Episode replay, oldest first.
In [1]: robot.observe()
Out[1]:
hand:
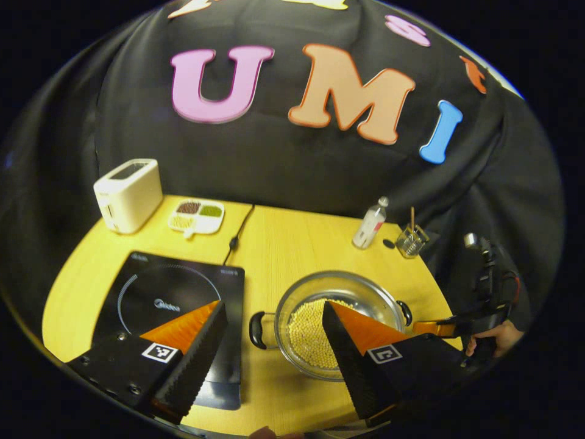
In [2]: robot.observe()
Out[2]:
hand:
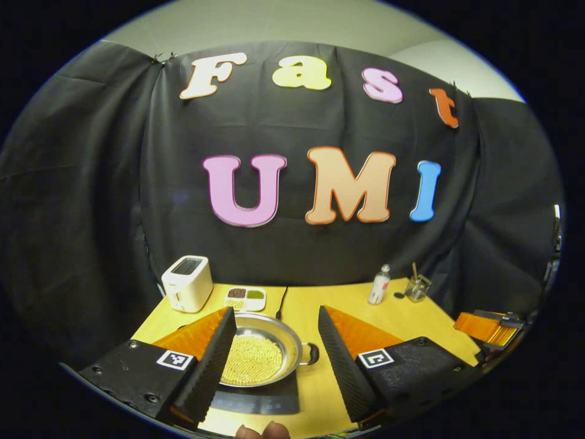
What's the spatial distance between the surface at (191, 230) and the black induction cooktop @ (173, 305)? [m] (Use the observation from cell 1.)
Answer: Straight line: 0.249 meters.
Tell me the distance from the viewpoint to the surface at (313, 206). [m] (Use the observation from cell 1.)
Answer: I'd estimate 0.650 meters.
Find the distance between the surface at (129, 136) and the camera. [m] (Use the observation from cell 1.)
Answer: Estimated at 0.399 meters.
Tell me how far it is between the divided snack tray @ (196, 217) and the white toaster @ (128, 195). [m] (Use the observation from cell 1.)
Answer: Approximately 0.208 meters.
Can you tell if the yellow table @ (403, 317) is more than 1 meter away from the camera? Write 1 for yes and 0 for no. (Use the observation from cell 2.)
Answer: 0
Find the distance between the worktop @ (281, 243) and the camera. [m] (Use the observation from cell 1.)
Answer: Its depth is about 0.506 meters.
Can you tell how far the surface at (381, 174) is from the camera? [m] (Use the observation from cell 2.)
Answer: Maybe 0.661 meters.
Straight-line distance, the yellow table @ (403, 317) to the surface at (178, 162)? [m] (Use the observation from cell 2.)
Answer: Approximately 1.075 meters.
